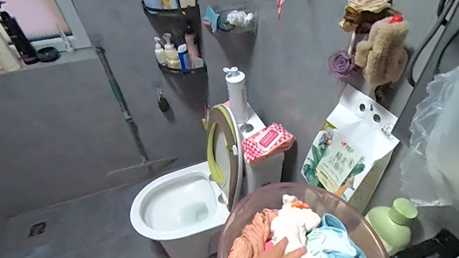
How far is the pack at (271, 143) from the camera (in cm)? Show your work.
Opposite edges: (244, 158), (292, 134)
Actual size ≈ 20.6 cm
Size in the image = √((292 − 244)² + (158 − 134)²) = 54 px
Focal length ≈ 250 px
Depth = focal length × actual size ÷ size in the image = 250 × 20.6 ÷ 54 = 95.4 cm
